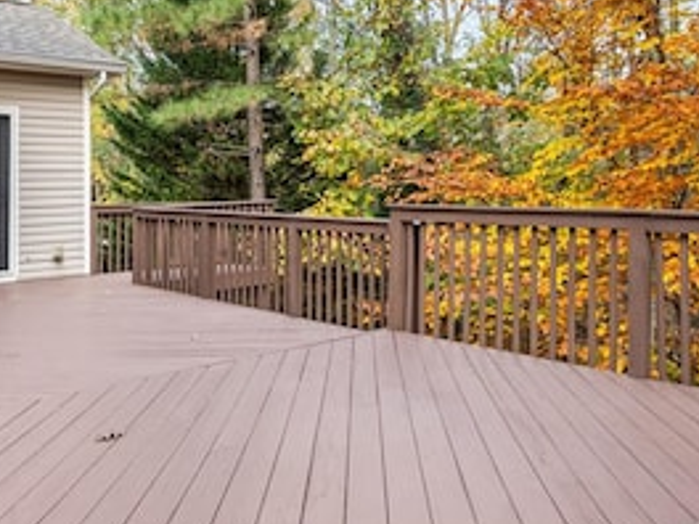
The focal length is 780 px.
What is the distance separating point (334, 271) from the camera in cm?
629

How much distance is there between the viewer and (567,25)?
714cm

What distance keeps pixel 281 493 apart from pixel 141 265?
17.6 ft

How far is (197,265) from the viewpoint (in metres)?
7.24

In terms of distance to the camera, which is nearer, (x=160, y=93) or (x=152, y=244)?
(x=152, y=244)

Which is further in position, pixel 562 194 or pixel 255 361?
pixel 562 194

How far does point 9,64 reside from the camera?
24.4 ft

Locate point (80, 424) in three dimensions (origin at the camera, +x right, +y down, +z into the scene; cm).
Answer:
(-120, 71, 346)

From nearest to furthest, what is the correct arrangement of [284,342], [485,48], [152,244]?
[284,342]
[152,244]
[485,48]

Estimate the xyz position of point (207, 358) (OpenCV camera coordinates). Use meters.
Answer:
(-0.88, 0.57, 4.80)

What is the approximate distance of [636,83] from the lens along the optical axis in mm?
6484

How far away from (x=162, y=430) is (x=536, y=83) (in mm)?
5894

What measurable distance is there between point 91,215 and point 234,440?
602 cm

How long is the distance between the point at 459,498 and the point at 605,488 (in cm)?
51

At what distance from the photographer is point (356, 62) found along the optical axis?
10741mm

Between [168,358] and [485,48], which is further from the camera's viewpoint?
[485,48]

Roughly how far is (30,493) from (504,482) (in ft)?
5.39

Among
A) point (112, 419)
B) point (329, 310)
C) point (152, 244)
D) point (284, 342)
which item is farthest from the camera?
point (152, 244)

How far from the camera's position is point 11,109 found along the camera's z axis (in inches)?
304

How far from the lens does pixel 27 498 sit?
2682mm

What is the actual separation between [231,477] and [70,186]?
6.26 metres

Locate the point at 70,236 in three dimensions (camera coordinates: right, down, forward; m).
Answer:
(-3.11, -0.28, 8.41)

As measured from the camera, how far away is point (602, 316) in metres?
8.18
